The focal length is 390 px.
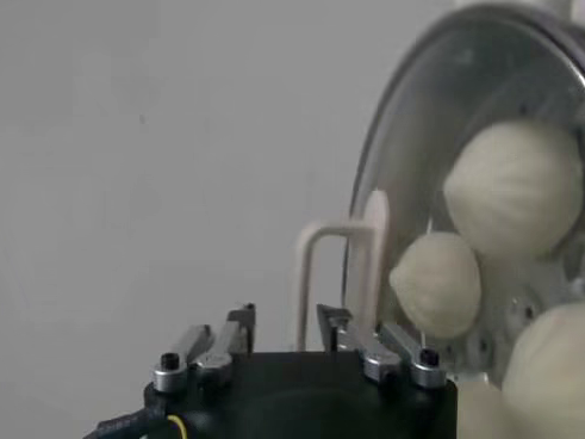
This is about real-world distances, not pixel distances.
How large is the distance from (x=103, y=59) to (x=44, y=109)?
0.308 ft

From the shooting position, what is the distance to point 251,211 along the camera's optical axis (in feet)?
1.61

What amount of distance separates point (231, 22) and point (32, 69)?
24.6cm

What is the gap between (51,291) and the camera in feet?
1.57

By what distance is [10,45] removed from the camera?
440 millimetres

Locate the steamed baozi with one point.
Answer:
(512,186)

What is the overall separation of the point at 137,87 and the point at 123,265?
0.723 ft

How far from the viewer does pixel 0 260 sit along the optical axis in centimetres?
46.8

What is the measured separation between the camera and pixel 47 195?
1.527 feet

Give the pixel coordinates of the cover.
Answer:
(406, 179)

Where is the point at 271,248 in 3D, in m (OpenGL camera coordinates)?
(-0.028, -0.037, -0.500)

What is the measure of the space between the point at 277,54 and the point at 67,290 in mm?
395

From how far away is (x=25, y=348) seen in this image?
0.48m

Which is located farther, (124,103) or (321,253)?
(321,253)

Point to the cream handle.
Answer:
(305, 277)

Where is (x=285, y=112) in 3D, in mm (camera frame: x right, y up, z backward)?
(-10, 130, -480)

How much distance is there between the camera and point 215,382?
0.15m

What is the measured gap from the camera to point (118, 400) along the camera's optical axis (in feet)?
1.65
